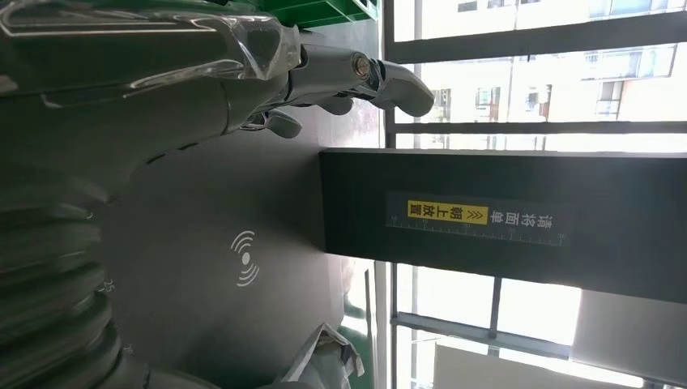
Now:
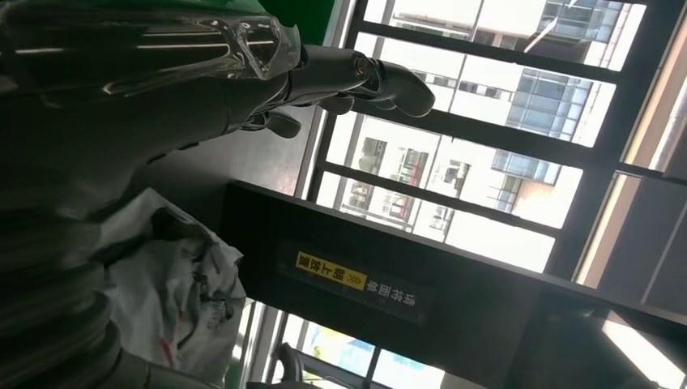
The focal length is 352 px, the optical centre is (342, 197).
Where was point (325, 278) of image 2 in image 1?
[442, 221]
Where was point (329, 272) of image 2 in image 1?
[445, 214]
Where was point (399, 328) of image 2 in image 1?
[539, 255]
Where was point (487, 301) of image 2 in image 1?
[645, 202]
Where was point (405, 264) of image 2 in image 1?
[530, 184]
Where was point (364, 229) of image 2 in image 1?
[474, 159]
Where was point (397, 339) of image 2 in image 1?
[541, 268]
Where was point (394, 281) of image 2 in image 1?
[520, 206]
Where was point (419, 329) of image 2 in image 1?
[563, 251]
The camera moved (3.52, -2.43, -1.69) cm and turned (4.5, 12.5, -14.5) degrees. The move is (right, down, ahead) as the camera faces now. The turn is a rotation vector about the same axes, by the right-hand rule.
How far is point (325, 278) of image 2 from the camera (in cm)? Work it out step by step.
In image 1: (442, 221)
Lens distortion: small
With the camera's turn undone = (442, 221) rotated by (-4.5, -12.5, 14.5) degrees = (352, 262)
Disparity in x = 352 - 325 = 27 px
Pixels from centre = 352 - 342 = 10 px
Depth = (focal length * move right - pixels from centre * move ahead) / disparity = (352 * 3.52 - 10 * (-1.69)) / 27 = (1239.04 - (-16.9)) / 27 = 1255.94 / 27 = 46.5 cm
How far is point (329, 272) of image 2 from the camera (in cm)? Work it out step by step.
In image 1: (445, 214)
Lens distortion: small
With the camera's turn undone = (445, 214) rotated by (-4.5, -12.5, 14.5) degrees = (356, 256)
Disparity in x = 356 - 329 = 27 px
Pixels from centre = 356 - 342 = 14 px
Depth = (focal length * move right - pixels from centre * move ahead) / disparity = (352 * 3.52 - 14 * (-1.69)) / 27 = (1239.04 - (-23.66)) / 27 = 1262.7 / 27 = 46.8 cm
